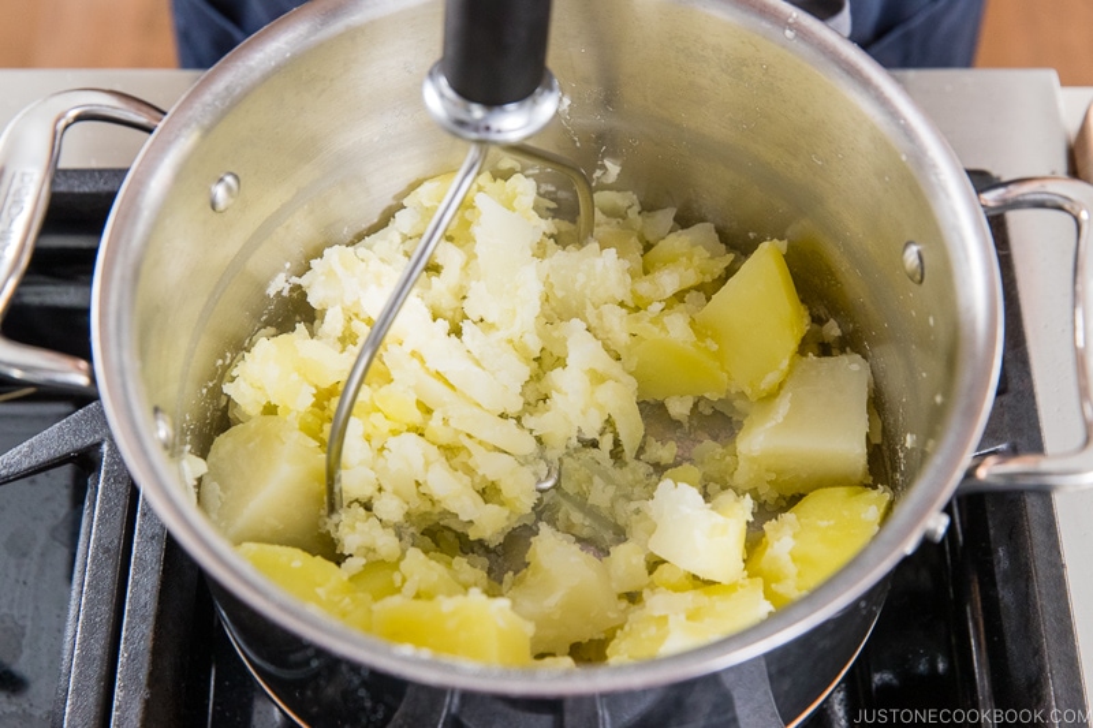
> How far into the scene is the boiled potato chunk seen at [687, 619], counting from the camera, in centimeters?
About 42.3 centimeters from the camera.
